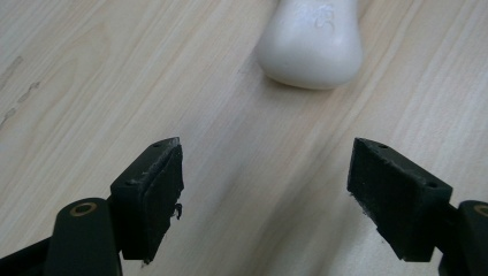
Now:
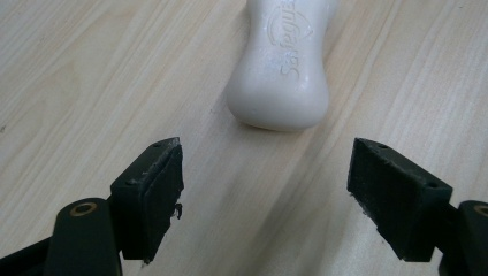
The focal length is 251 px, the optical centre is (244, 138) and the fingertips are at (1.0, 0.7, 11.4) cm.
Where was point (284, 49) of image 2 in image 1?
[319, 3]
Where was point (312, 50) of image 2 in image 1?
[348, 3]
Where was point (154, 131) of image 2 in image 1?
[182, 90]
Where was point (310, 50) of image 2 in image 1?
[346, 3]
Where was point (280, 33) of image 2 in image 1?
out of view
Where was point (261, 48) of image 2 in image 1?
[296, 2]
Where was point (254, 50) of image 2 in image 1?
[288, 4]
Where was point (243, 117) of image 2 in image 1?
[273, 73]
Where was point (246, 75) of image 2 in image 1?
[280, 28]
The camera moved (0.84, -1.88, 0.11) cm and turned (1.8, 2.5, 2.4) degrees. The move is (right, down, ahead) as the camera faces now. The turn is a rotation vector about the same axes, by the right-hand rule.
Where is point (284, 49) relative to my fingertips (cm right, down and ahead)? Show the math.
Same point in image 1: (319, 3)
Lens distortion: small
Corrected for the turn = (319, 3) rotated by (-1.8, -2.5, -2.4) degrees = (301, 12)
Shift in y = 12 - 49 = -37 px
Pixels from centre = 12 - 138 = -126 px
Depth = (focal length · move down - pixels from centre · move ahead) / shift = (251 · (-1.88) - (-126) · 0.11) / (-37) = (-471.88 - (-13.86)) / (-37) = -458.02 / (-37) = 12.4 cm
Right of the camera = (x - centre x) · depth / focal length = (284 - 244) · 12.4 / 251 = 2.0 cm
Down from the camera = (y - centre y) · depth / focal length = (49 - 138) · 12.4 / 251 = -4.4 cm
From the fingertips = (right, down, depth) - fingertips = (2.0, -4.4, 12.4) - (1.0, 0.7, 11.4) = (1.0, -5.1, 1.0) cm
Between the fingers? no
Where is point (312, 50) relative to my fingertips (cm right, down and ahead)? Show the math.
Same point in image 1: (348, 3)
Lens distortion: small
Corrected for the turn = (348, 3) rotated by (-1.8, -2.5, -2.4) degrees = (328, 11)
Shift in y = 11 - 50 = -39 px
Pixels from centre = 11 - 138 = -127 px
Depth = (focal length · move down - pixels from centre · move ahead) / shift = (251 · (-1.88) - (-127) · 0.11) / (-39) = (-471.88 - (-13.97)) / (-39) = -457.91 / (-39) = 11.7 cm
Right of the camera = (x - centre x) · depth / focal length = (312 - 244) · 11.7 / 251 = 3.2 cm
Down from the camera = (y - centre y) · depth / focal length = (50 - 138) · 11.7 / 251 = -4.1 cm
From the fingertips = (right, down, depth) - fingertips = (3.2, -4.1, 11.7) - (1.0, 0.7, 11.4) = (2.2, -4.8, 0.3) cm
Between the fingers? no
